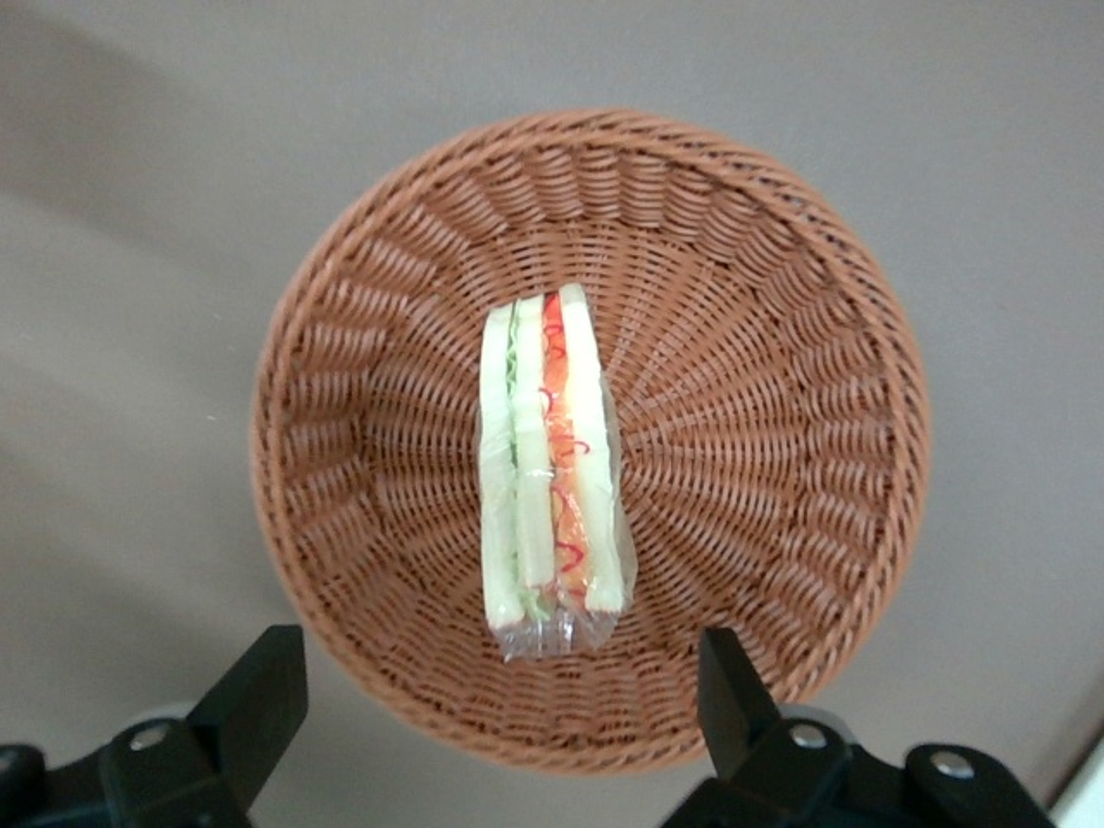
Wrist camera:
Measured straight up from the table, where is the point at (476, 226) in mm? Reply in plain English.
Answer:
Relative to the table, the height of the point at (476, 226) is 23 mm.
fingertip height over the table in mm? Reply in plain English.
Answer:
The tool tip's height over the table is 184 mm.
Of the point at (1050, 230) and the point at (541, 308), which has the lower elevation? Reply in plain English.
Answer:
Of the point at (1050, 230) and the point at (541, 308), the point at (1050, 230) is lower.
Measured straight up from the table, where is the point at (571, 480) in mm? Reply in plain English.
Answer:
Relative to the table, the height of the point at (571, 480) is 104 mm.
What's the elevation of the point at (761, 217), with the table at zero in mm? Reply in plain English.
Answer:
Relative to the table, the height of the point at (761, 217) is 49 mm.
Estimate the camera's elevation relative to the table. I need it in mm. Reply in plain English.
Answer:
The lens's height over the table is 338 mm.
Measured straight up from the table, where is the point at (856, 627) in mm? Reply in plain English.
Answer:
The point at (856, 627) is 58 mm above the table.
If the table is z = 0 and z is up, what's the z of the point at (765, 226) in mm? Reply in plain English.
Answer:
The point at (765, 226) is 47 mm above the table.
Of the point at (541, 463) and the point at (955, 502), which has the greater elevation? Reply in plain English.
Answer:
The one that's higher is the point at (541, 463).
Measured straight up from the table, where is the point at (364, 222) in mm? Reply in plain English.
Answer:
The point at (364, 222) is 56 mm above the table.
